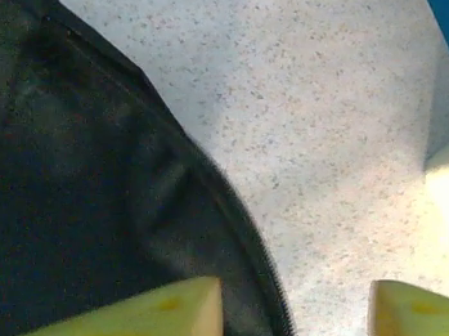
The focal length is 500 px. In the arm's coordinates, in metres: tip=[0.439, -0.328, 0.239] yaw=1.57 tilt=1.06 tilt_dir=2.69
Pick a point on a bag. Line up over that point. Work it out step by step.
Bag: at (46, 195)
Going straight down, the gripper lands at: (29, 331)
Error right in the image: about -0.007 m, ignoring height (the point only appears right of the landing spot because of the viewpoint)
Error up in the image: about 0.068 m
Image right, in the arm's axes = (cos(yaw), sin(yaw)) = (cos(1.57), sin(1.57)) = (0.001, 1.000)
Image up, in the arm's axes = (-sin(yaw), cos(yaw)) = (-1.000, 0.001)
Move = error right * image right + error up * image up = -0.007 * (0.001, 1.000) + 0.068 * (-1.000, 0.001) = (-0.068, -0.007) m
New position = tip + move = (0.439, -0.328) + (-0.068, -0.007) = (0.371, -0.335) m
Length of the move = sqrt((-0.068)^2 + (-0.007)^2) = 0.068 m
Already lined up (within 0.02 m)? 0.068 >= 0.02, so no
